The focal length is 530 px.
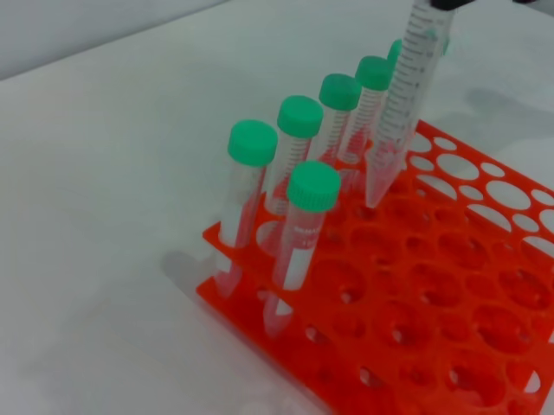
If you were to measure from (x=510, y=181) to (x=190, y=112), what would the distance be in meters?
0.235

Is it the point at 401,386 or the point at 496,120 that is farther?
the point at 496,120

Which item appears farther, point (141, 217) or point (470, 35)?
point (470, 35)

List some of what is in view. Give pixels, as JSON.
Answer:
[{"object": "tube", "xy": [403, 96]}]

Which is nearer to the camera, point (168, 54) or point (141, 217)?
point (141, 217)

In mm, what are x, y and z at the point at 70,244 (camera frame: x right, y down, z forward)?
(-112, 19, 298)

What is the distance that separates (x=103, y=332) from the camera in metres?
0.262

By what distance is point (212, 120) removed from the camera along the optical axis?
16.19 inches

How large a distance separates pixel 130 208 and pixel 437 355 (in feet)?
0.640

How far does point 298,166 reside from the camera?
208mm

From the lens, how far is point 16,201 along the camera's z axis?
314mm

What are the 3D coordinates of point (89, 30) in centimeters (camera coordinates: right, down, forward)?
(-15.6, -15.5, 45.8)

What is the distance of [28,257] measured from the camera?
28.6cm

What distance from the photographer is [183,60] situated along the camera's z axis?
1.544 ft

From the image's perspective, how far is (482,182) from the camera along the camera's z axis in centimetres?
34.1

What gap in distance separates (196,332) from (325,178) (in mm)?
118

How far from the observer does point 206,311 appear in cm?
28.2

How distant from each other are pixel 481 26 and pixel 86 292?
0.617m
